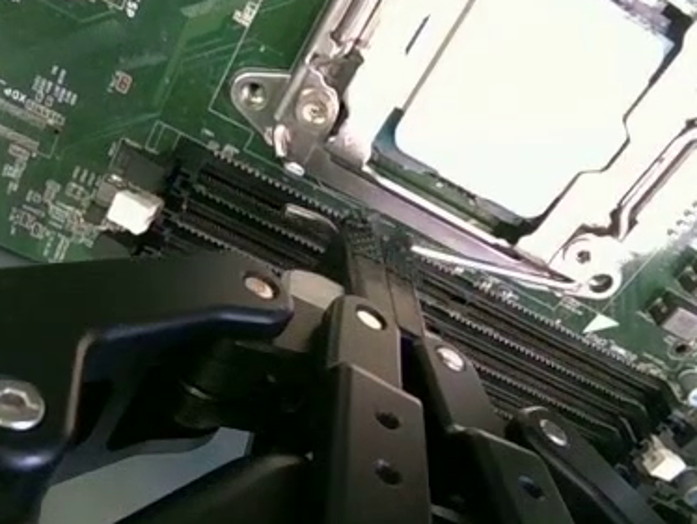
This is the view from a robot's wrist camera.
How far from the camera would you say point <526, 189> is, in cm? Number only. 16.2
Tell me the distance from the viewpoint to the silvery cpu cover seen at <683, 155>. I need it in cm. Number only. 16.2
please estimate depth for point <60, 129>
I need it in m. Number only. 0.160
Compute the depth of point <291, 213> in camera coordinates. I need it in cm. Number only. 16.9
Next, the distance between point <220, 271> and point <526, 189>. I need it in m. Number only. 0.079
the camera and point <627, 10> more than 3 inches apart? Yes.
